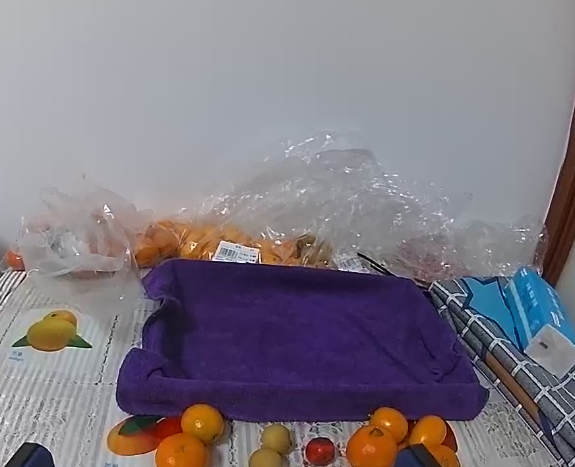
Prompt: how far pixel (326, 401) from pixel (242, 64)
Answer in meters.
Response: roughly 0.460m

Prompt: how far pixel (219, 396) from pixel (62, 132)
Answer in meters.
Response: roughly 0.466m

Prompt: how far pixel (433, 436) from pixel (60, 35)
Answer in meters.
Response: roughly 0.679m

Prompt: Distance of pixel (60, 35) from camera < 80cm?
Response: Yes

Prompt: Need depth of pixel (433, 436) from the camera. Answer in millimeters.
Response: 314mm, roughly.

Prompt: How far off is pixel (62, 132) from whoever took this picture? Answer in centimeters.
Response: Roughly 53.5cm.

